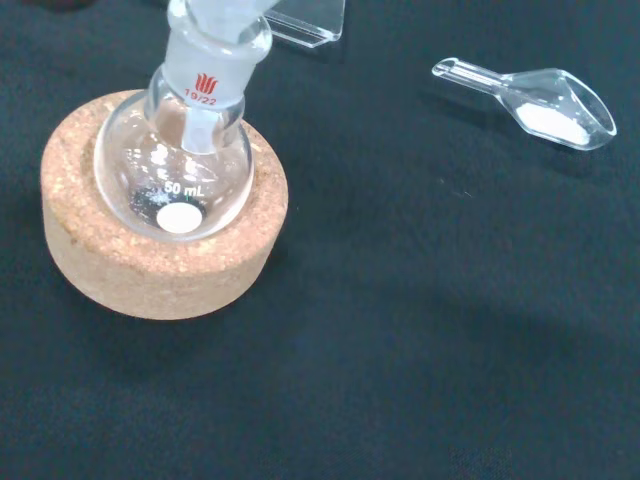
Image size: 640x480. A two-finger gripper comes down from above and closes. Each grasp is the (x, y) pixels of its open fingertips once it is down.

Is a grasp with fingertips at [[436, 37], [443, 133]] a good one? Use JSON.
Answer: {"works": false, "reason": "off_balance"}

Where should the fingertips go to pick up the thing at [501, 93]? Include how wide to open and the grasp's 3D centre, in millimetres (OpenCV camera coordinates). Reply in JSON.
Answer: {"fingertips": [[508, 66], [590, 172]], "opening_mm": 79, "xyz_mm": [122, -68, 334]}

